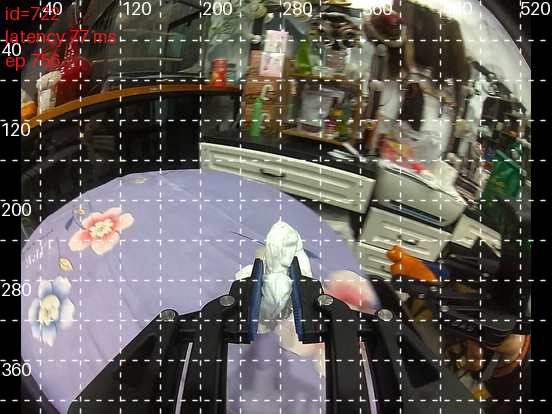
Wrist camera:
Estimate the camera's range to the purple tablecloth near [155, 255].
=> Approximately 25.6 centimetres.
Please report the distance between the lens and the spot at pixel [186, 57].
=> About 86.5 centimetres.
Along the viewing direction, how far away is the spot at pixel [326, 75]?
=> The depth is 71.7 centimetres.
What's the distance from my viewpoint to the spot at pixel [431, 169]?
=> The camera is 57.4 centimetres from the spot at pixel [431, 169].
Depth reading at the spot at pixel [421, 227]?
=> 65.2 centimetres from the camera.
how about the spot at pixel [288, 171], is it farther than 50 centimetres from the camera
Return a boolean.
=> True
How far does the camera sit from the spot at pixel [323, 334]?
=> Estimated at 6.2 centimetres.
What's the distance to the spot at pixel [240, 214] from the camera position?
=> The spot at pixel [240, 214] sits about 37.7 centimetres away.
